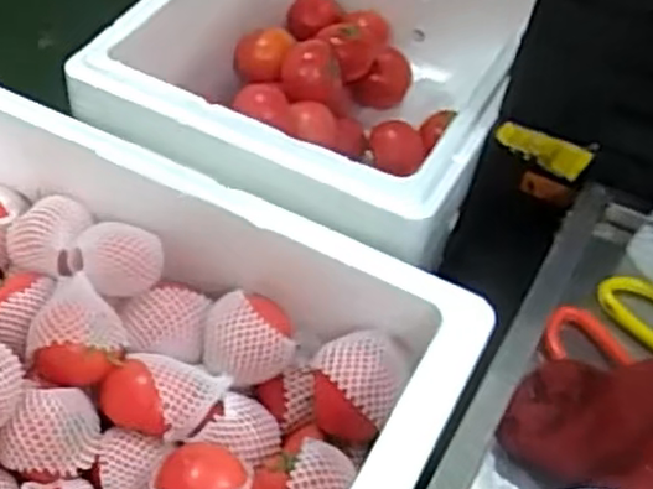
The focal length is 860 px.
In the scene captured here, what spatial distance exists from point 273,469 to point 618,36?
39.4 centimetres

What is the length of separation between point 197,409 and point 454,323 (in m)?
0.208

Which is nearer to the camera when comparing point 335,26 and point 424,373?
point 424,373

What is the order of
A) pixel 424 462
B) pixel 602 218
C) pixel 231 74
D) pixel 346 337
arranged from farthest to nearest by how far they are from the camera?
pixel 231 74 → pixel 602 218 → pixel 346 337 → pixel 424 462

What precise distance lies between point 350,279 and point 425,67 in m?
0.600

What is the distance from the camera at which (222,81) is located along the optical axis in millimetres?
1018

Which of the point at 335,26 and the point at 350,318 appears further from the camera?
the point at 335,26

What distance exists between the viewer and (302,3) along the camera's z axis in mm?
1123

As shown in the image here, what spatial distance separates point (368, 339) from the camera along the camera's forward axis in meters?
0.665

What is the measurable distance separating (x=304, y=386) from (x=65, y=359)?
0.627 ft

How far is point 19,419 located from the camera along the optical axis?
62.0 cm

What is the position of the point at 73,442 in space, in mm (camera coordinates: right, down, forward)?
(-196, 153, 645)

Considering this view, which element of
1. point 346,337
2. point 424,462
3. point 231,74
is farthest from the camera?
point 231,74

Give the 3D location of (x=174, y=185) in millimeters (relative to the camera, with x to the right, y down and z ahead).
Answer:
(-123, -48, 685)

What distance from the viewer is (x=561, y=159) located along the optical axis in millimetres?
747

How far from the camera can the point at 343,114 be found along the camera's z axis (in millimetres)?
1030

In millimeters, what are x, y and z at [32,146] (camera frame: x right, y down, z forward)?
(-250, -84, 716)

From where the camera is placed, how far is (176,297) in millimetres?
705

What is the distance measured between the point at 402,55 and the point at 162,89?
442mm

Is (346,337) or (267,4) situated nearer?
(346,337)

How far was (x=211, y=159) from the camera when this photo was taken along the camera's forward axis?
0.737 metres

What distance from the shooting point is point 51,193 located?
0.743m
